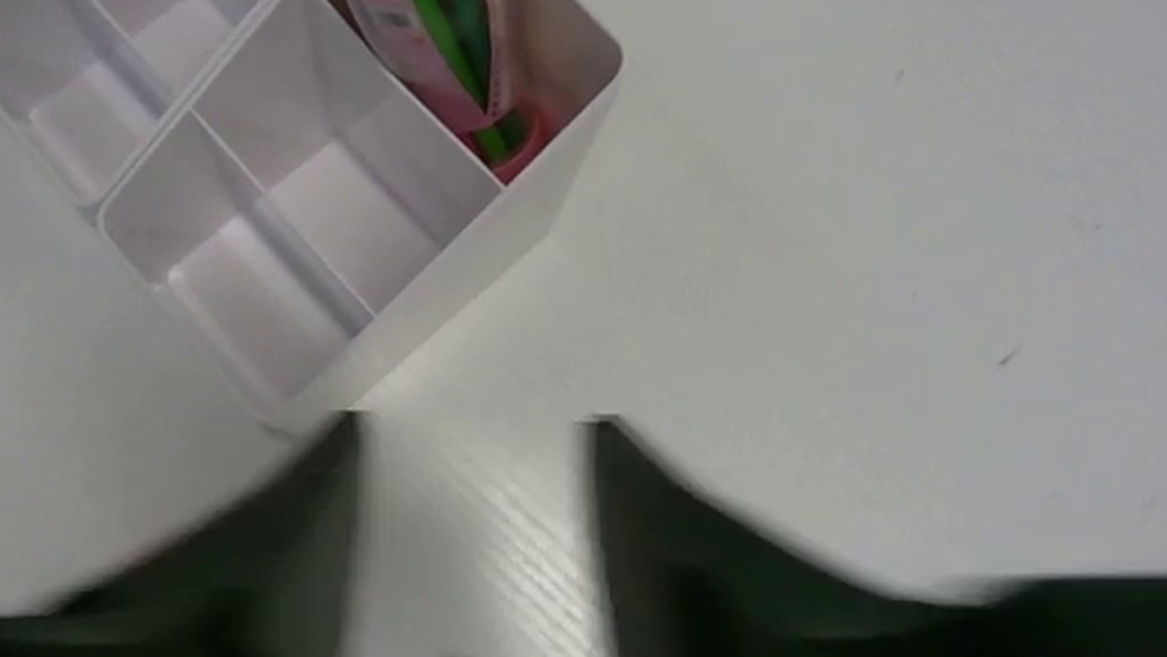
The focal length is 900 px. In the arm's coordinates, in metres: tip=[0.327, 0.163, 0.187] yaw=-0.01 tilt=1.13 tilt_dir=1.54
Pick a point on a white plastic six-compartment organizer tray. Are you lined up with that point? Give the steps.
White plastic six-compartment organizer tray: at (152, 30)
Spot straight below the gripper: (452, 501)
Offset right in the picture ≈ -0.131 m
Offset up in the picture ≈ 0.200 m
Picture right, in the arm's axes = (cos(yaw), sin(yaw)) = (cos(-0.01), sin(-0.01)) = (1.000, -0.010)
Picture up, in the arm's axes = (-sin(yaw), cos(yaw)) = (0.010, 1.000)
Move = offset right × picture right + offset up × picture up = -0.131 × (1.000, -0.010) + 0.200 × (0.010, 1.000) = (-0.129, 0.201) m
New position = tip + move = (0.327, 0.163) + (-0.129, 0.201) = (0.198, 0.364) m
Length of the move = √((-0.129)² + 0.201²) = 0.239 m
Lined up (within 0.02 m)? 0.239 ≥ 0.02, so no
